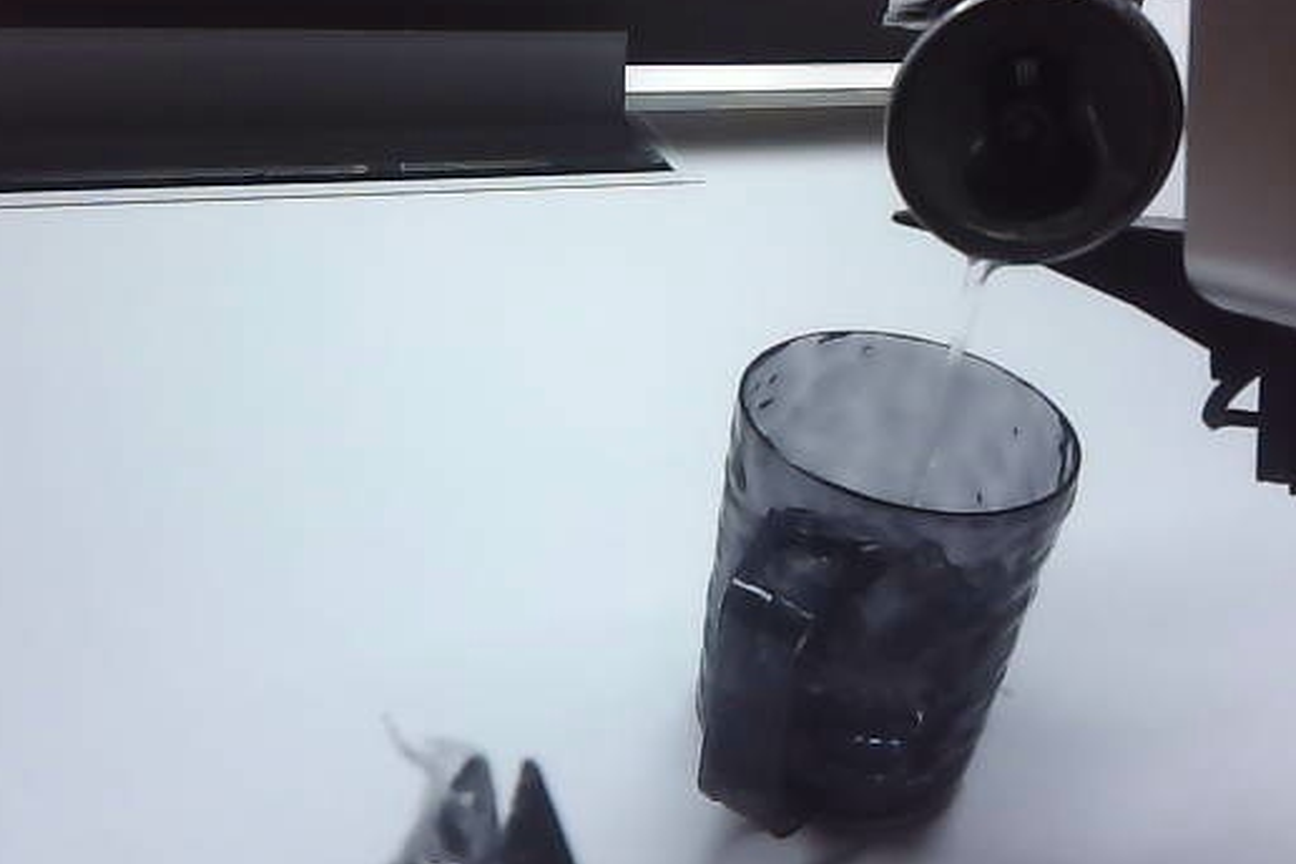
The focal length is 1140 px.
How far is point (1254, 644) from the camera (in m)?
0.344
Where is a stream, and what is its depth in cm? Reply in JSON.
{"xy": [968, 317], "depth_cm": 51.6}
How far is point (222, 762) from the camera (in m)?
0.276
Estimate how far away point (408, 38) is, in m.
0.648
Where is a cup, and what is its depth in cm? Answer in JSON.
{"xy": [887, 586], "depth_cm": 23.5}
